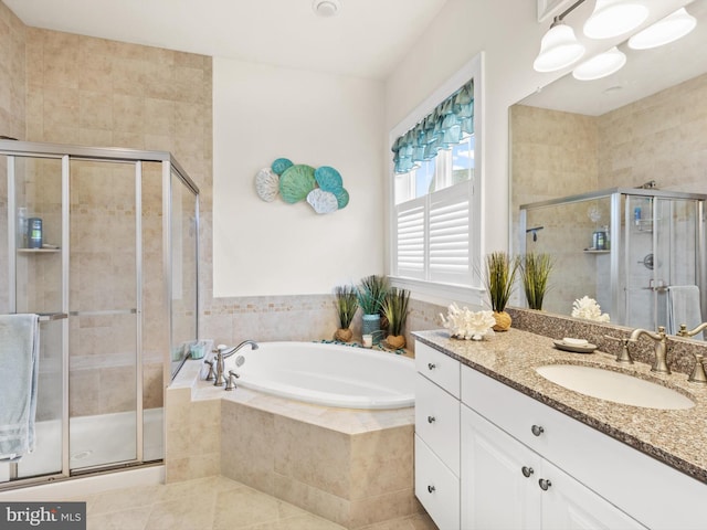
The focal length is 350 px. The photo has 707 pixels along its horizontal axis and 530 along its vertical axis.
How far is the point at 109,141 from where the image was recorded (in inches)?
105

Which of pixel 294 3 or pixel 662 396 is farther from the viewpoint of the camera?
pixel 294 3

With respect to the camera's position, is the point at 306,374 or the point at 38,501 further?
the point at 306,374

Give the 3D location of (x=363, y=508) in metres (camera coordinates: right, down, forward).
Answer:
(0.05, 1.12, 1.63)

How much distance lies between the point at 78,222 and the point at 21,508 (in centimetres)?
151

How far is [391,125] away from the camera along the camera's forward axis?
313cm

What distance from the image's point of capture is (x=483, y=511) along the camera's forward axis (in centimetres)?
115

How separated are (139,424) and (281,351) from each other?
108cm

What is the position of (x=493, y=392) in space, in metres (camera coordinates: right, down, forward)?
(0.43, 0.40, 1.10)

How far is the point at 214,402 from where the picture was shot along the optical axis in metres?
2.01

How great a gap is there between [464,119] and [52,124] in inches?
114

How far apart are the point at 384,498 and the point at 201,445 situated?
107 cm

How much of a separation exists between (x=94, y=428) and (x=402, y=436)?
1892 mm

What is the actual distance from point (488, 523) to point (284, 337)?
7.17ft

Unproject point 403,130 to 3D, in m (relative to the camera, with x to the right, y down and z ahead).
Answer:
(0.41, -1.09, 2.89)

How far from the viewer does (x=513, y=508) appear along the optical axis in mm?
1016

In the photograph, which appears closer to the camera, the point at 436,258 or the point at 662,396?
the point at 662,396

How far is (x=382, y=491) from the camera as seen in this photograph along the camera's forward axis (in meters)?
1.66

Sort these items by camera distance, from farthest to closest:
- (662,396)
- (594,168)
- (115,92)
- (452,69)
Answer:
1. (115,92)
2. (452,69)
3. (594,168)
4. (662,396)

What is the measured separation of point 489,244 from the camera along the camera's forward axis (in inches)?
76.6

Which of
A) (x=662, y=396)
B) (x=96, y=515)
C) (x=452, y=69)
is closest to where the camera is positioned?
(x=662, y=396)

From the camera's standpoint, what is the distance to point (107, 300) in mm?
2174

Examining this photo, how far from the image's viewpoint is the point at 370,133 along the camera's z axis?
3275 mm
